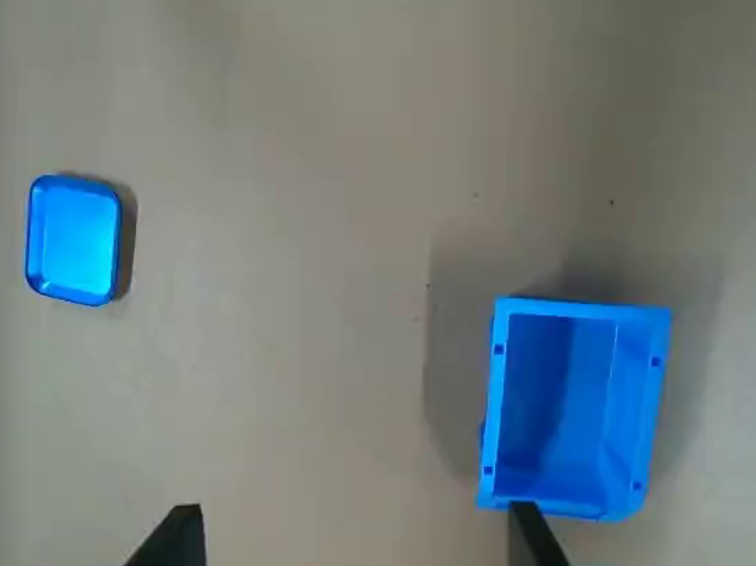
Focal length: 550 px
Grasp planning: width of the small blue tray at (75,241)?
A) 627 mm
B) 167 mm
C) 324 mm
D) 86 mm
D
